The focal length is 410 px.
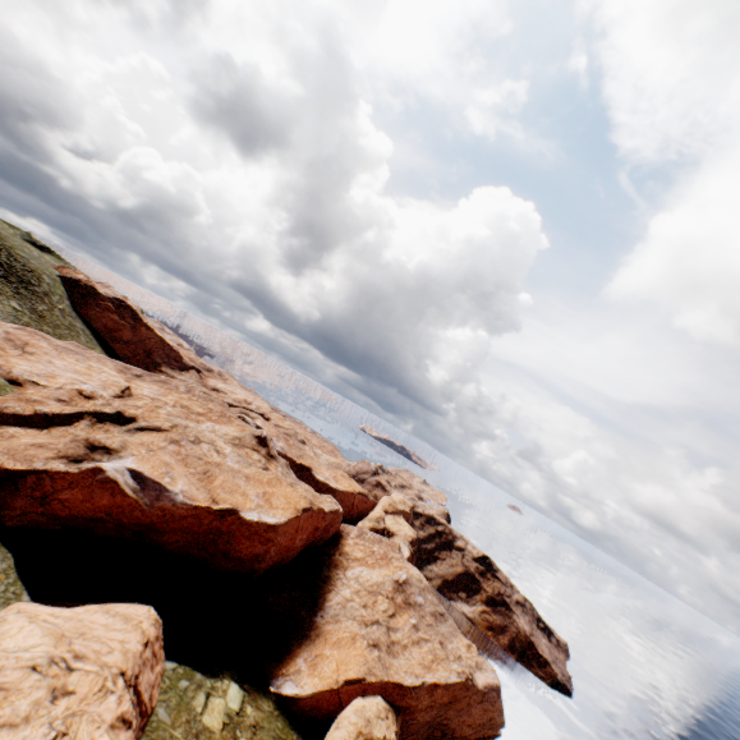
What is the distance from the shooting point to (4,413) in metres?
32.0

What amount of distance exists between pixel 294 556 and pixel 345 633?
1227 cm

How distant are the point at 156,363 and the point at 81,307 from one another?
14165 millimetres

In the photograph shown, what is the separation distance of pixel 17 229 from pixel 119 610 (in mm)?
80852

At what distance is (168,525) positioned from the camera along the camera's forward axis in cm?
3278

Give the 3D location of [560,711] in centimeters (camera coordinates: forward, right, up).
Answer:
(5868, 2661, -4762)

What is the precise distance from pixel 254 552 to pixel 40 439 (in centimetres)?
1987

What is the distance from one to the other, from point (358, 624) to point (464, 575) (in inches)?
1578

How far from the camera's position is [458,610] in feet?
237

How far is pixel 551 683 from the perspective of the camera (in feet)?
210

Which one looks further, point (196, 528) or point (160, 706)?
point (196, 528)

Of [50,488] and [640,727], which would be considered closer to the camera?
[50,488]

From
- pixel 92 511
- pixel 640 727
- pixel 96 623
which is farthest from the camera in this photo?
pixel 640 727

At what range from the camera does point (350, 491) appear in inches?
2811

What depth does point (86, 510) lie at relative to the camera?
1128 inches

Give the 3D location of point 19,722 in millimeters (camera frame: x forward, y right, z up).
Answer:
(16537, -13631, -13716)

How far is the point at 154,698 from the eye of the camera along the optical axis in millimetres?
24394

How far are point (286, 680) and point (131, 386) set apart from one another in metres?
38.8

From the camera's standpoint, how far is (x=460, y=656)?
4229 centimetres

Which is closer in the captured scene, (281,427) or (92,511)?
(92,511)

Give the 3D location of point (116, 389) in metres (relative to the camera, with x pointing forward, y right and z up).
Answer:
(46.80, -28.75, -2.16)

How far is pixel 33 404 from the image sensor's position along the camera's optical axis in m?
34.3

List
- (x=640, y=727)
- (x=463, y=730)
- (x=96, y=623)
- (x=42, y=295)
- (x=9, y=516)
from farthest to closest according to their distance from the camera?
(x=640, y=727), (x=42, y=295), (x=463, y=730), (x=9, y=516), (x=96, y=623)
